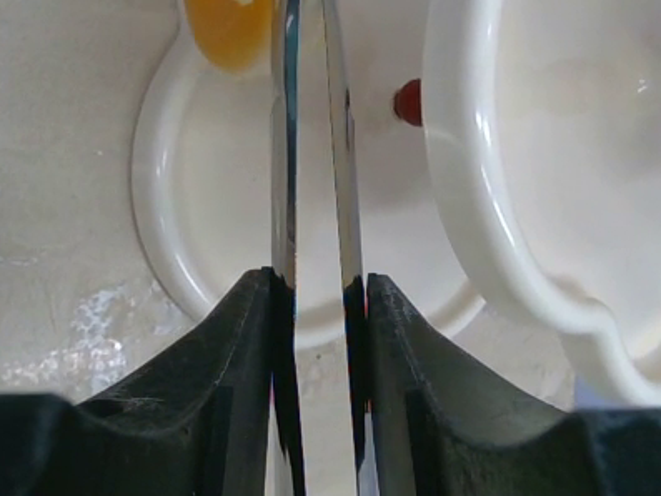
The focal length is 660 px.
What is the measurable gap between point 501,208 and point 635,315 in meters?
0.125

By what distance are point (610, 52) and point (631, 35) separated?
0.065ft

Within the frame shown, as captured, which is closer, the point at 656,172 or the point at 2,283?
the point at 2,283

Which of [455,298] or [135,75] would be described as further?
[455,298]

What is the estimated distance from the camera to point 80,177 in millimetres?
243

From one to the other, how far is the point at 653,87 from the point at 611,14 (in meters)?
0.035

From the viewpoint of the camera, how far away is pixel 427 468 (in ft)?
0.214

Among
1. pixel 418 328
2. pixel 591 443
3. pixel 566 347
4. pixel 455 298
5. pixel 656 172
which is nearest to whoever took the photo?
pixel 591 443

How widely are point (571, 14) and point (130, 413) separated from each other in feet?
0.614

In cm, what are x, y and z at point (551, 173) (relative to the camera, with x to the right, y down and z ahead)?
(6.8, -2.3, 20.2)

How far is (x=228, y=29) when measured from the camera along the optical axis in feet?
0.635

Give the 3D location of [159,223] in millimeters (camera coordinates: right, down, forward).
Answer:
(-66, -9, 253)

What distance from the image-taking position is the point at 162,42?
254 millimetres

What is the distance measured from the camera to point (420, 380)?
0.283 feet

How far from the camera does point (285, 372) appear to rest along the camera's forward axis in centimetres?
13.5

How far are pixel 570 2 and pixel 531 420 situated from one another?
0.637ft

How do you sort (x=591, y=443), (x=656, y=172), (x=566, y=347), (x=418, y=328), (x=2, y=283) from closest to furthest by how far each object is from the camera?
(x=591, y=443)
(x=418, y=328)
(x=566, y=347)
(x=2, y=283)
(x=656, y=172)

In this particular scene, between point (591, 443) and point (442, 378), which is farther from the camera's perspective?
point (442, 378)

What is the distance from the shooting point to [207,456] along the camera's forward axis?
2.58 inches

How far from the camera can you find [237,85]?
27.1cm

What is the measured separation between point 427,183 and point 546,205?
0.167 meters

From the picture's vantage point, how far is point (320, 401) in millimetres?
347

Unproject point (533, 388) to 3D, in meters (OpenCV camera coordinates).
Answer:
(0.151, 0.104, 0.495)
